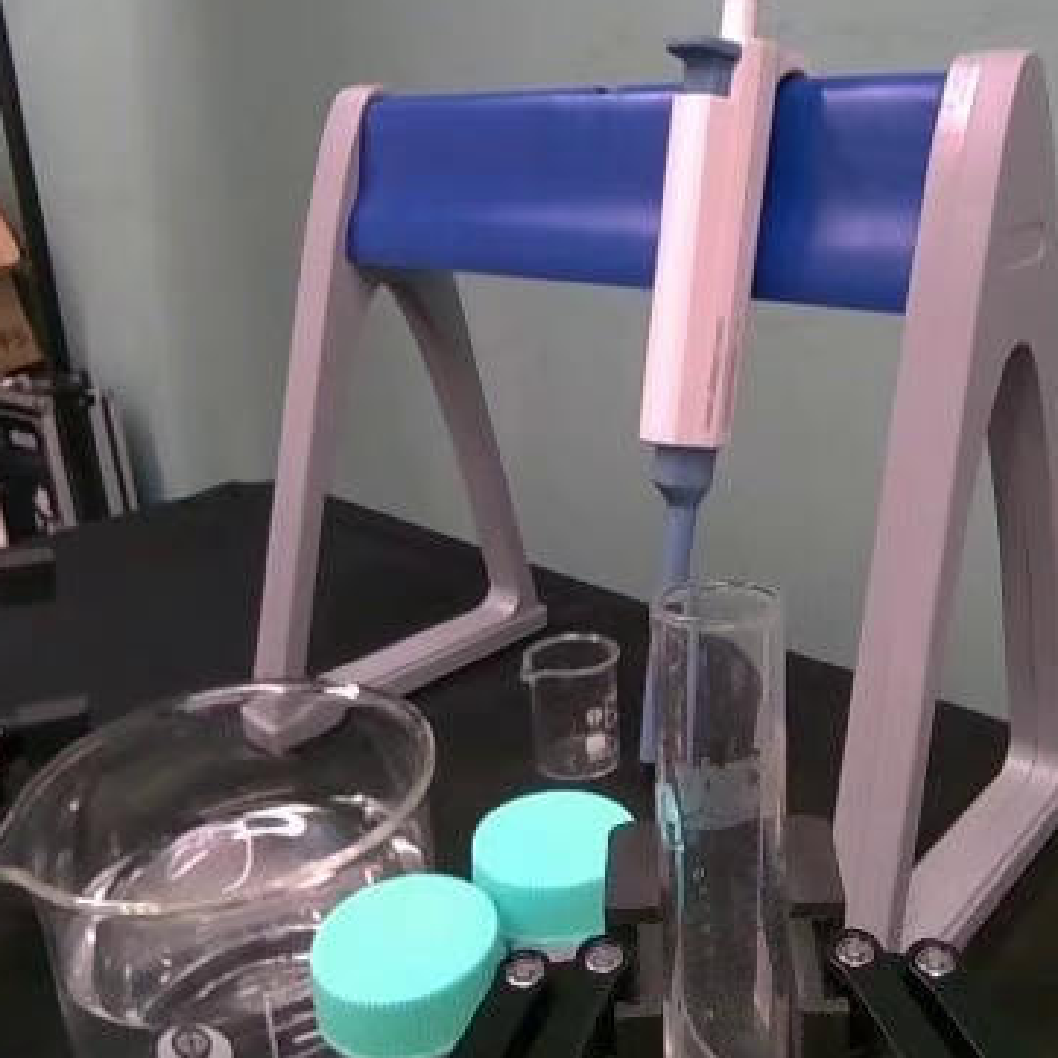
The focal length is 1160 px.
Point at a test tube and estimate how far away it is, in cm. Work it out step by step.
Position in the image: (717, 758)
Endpoints: (659, 838), (785, 834)
Size in pixels = √((785 - 659)² + (838 - 834)²) = 126 px
True size ≈ 1.7 cm
Distance from the camera = focal length × true size / size in pixels = 1160 × 1.7 / 126 = 15.7 cm
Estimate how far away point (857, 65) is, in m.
0.773
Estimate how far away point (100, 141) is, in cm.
153.7
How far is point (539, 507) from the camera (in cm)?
109.3
